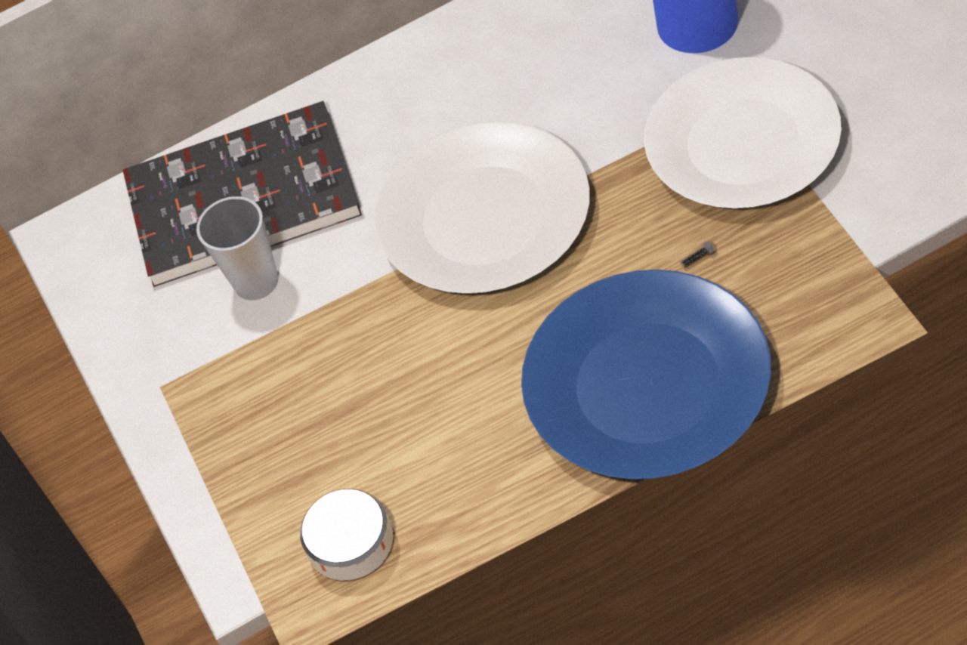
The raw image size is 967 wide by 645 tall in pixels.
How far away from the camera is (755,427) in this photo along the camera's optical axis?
9.394 feet

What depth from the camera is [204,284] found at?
212.8 cm

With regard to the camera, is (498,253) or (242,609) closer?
(242,609)

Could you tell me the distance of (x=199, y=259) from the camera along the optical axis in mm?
2127

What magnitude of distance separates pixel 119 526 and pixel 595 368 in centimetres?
121.5

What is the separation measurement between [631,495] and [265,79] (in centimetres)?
82.9

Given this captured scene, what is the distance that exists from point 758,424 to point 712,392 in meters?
0.955

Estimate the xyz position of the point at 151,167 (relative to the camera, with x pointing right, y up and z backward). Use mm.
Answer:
(-369, 173, -2212)

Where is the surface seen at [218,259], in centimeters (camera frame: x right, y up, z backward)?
(-27.1, 6.5, -203.7)

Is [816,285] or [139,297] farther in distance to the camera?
[139,297]

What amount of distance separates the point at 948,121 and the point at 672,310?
36.7cm

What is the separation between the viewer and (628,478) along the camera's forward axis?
186.7cm

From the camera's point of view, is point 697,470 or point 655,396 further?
point 697,470

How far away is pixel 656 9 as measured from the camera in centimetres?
217.3

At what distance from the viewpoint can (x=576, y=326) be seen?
6.532ft

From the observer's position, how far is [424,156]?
84.67 inches

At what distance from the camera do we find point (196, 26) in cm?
231.8
